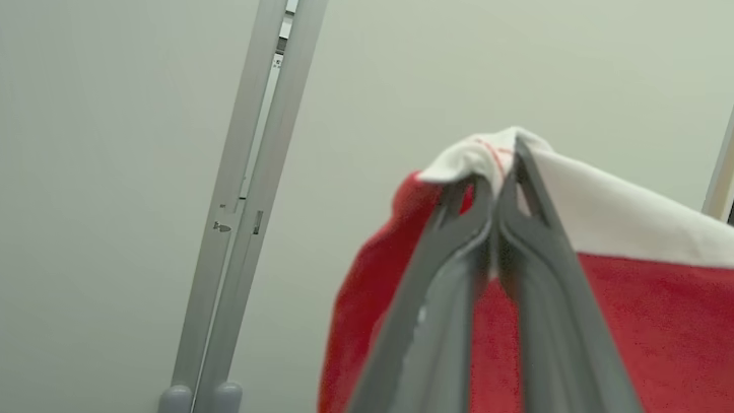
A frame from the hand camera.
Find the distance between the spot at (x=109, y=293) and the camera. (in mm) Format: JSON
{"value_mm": 726}

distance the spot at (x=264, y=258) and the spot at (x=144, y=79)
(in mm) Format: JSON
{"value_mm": 286}

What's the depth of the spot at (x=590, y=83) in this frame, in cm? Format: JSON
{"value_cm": 84.8}

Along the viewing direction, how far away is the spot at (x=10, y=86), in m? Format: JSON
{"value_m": 0.614}

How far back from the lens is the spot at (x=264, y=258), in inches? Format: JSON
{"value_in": 30.3}

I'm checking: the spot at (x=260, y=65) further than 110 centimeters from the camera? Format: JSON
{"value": false}

